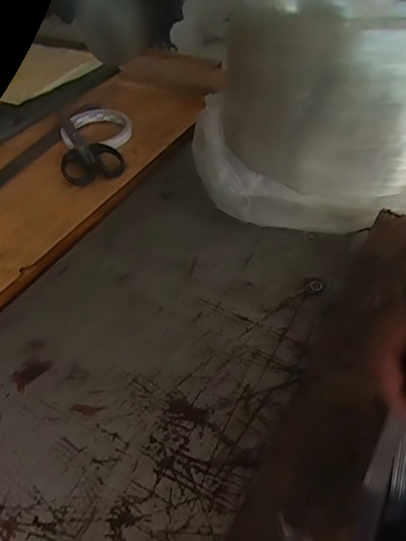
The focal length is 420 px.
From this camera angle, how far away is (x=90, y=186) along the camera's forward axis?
48.8 cm

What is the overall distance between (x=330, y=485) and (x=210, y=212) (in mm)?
295

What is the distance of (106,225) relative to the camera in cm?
44.8

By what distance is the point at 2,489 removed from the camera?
0.28 m

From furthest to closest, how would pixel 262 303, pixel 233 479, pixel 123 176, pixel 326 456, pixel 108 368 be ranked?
pixel 123 176 > pixel 262 303 > pixel 108 368 > pixel 233 479 > pixel 326 456

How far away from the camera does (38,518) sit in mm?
270

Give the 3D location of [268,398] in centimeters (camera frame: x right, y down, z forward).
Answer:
(5.0, 9.9, 32.2)

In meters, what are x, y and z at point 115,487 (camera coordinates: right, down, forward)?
(-0.059, 0.147, 0.281)

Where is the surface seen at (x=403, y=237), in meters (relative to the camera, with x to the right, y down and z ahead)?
(0.178, -0.029, 0.371)

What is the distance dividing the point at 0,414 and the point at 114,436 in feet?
0.30

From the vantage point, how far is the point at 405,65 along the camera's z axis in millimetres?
326

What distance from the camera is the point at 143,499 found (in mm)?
276

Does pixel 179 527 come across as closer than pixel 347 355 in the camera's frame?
Yes

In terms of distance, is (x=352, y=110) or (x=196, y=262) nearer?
(x=352, y=110)

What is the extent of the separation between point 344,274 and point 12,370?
11.89 inches

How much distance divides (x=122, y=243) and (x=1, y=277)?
0.394ft

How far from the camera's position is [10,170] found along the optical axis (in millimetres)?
512

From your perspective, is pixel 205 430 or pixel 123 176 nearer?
pixel 205 430

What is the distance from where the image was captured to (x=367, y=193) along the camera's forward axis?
427 millimetres

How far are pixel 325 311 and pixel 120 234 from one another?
22.4cm

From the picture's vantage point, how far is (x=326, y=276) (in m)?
0.40

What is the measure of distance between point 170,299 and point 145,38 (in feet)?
1.72

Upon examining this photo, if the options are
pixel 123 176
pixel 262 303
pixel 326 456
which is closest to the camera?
pixel 326 456
